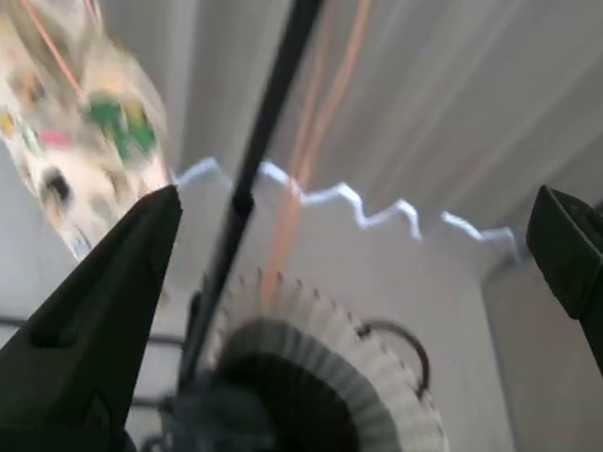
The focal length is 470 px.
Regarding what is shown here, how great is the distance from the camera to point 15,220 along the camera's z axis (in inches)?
45.89

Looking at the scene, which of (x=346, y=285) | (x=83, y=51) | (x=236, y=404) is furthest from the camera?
(x=346, y=285)

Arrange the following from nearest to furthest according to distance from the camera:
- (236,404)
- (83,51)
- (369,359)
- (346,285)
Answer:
(83,51) < (236,404) < (369,359) < (346,285)

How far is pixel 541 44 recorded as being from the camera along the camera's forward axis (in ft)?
3.21

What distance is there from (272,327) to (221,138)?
0.58m

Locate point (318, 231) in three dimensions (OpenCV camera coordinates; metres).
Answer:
(0.052, 0.015, 1.407)

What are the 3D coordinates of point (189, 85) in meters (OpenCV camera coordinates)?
(-0.260, -0.329, 1.103)

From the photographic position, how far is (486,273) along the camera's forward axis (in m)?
1.52

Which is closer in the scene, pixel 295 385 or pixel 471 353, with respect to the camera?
pixel 295 385

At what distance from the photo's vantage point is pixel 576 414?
1.12m

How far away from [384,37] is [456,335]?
0.88m

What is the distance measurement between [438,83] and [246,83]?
1.466 ft

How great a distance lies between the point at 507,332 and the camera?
1.38 m

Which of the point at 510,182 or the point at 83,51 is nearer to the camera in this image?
the point at 83,51

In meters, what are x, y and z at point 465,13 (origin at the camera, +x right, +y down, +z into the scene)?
(0.332, -0.429, 0.929)

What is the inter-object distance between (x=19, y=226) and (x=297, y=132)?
2.361 ft

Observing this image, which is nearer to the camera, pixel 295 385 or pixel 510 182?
pixel 295 385

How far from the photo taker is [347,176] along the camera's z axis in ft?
4.62

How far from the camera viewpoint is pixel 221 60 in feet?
3.46

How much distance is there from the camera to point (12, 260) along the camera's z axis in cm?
111.9

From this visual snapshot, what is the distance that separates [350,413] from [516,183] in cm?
84.3

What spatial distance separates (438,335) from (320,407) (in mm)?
497

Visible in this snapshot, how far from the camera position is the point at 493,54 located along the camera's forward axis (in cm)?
100.5
